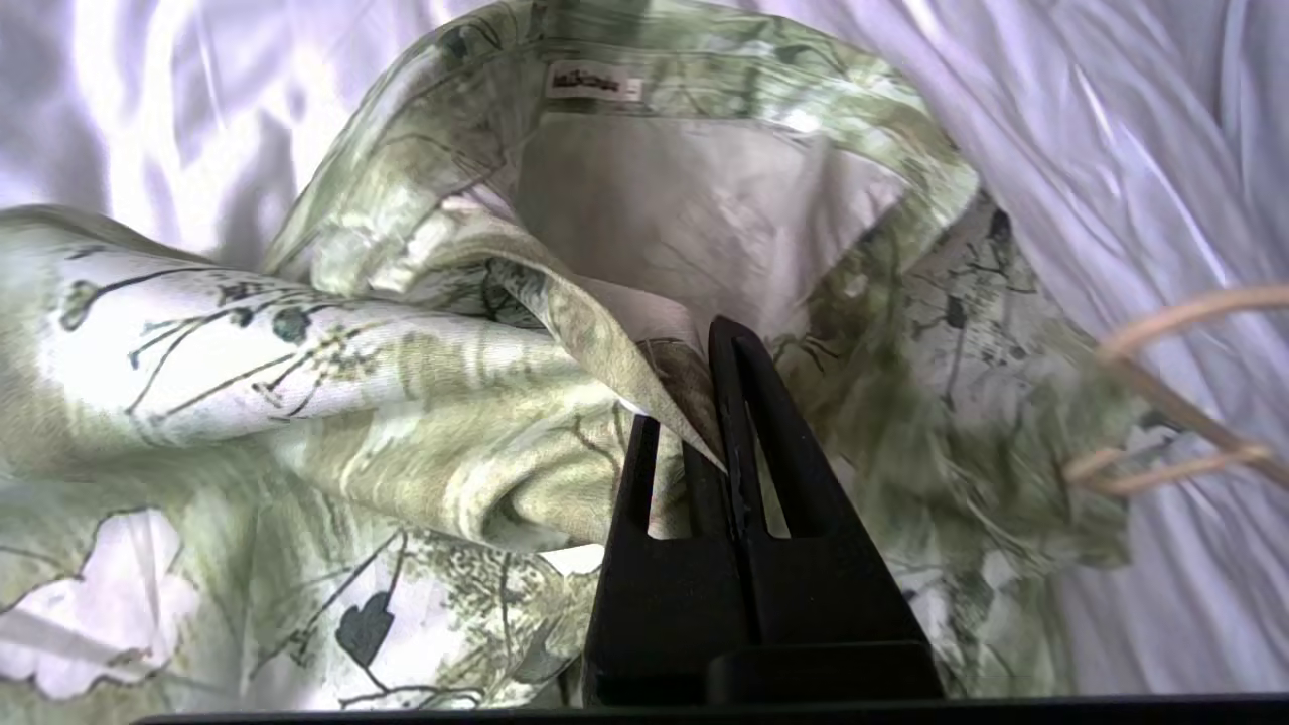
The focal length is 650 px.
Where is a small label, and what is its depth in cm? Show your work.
Location: (579, 79)
Opposite edges: (548, 77), (642, 83)
Apparent size = sqrt((642 - 548)**2 + (83 - 77)**2) = 94 px
Actual size ~ 4.1 cm
Depth = focal length * actual size / apparent size = 650 * 4.1 / 94 = 28.4 cm
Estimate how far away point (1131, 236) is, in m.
0.429
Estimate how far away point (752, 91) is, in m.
0.289
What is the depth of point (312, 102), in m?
0.259
